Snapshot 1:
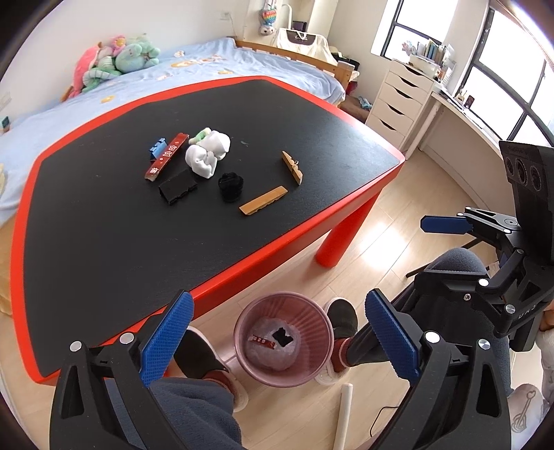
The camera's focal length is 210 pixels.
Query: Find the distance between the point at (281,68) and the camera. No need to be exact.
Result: 0.86 m
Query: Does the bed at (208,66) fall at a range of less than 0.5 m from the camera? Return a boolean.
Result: false
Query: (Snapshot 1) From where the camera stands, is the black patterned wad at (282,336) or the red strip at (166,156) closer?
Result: the red strip
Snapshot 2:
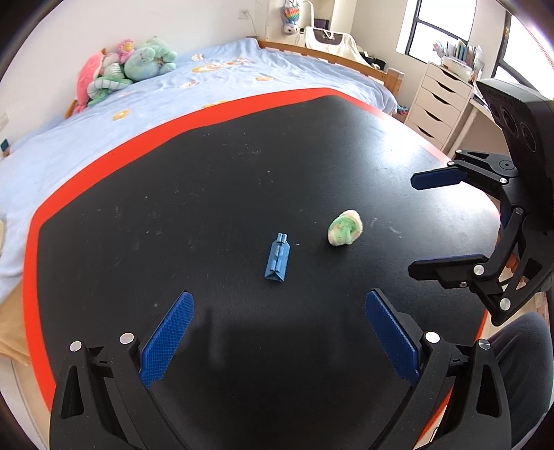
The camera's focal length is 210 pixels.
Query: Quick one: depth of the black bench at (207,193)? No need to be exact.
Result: 0.21 m
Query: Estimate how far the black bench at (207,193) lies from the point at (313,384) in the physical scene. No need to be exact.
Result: 0.20 m
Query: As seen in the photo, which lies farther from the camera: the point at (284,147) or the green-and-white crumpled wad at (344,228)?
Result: the point at (284,147)
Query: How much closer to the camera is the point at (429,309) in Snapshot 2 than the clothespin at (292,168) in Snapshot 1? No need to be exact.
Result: 0.11 m
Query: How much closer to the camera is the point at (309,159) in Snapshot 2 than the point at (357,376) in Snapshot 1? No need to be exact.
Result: 0.29 m
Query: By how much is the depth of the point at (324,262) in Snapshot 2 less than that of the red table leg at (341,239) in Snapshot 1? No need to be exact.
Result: 0.44 m
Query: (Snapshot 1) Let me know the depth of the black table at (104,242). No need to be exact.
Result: 0.17 m
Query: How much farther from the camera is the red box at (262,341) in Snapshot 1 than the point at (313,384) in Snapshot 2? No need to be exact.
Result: 0.42 m
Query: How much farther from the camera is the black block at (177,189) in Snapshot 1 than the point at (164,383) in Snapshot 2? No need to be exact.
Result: 0.11 m
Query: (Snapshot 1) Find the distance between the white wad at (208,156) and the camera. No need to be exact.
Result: 0.23 m
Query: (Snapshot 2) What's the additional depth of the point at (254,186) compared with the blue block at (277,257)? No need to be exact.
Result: 0.06 m
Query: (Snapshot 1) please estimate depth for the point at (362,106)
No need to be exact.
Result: 1.63 m
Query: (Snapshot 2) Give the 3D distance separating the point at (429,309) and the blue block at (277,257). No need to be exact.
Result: 0.15 m
